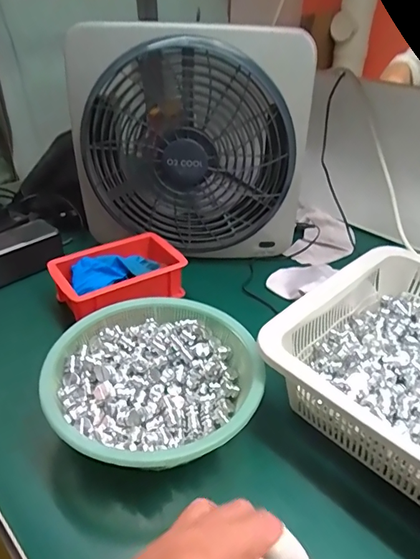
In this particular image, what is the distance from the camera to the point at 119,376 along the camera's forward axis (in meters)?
0.406

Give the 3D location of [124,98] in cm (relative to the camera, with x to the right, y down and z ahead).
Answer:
(-10.5, -22.2, 54.0)

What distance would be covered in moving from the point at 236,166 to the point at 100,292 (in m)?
0.239

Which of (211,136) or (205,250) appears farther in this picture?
(205,250)

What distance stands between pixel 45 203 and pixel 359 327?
1.754 ft

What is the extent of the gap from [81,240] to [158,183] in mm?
164

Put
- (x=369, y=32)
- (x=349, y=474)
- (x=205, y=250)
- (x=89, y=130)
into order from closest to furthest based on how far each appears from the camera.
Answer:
1. (x=349, y=474)
2. (x=89, y=130)
3. (x=205, y=250)
4. (x=369, y=32)

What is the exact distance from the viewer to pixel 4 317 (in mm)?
588

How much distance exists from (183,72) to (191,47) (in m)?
0.030

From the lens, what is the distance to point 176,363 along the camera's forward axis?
435 millimetres

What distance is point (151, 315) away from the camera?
0.465m

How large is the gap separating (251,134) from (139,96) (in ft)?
0.487

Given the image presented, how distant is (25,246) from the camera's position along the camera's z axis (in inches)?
22.97

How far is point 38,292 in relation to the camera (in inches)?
24.10

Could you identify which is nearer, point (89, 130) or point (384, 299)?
point (384, 299)

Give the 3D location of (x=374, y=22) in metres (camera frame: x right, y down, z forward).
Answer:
(0.843, -1.314, 2.255)

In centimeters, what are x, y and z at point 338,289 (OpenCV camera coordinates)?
(12.9, 1.0, 44.6)

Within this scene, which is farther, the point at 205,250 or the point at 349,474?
the point at 205,250

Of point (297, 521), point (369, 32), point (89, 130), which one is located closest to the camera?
point (297, 521)

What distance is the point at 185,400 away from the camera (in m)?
0.416

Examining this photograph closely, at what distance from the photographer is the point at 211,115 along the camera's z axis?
21.93 inches

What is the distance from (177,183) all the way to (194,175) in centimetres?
2.6

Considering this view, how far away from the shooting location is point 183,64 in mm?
528
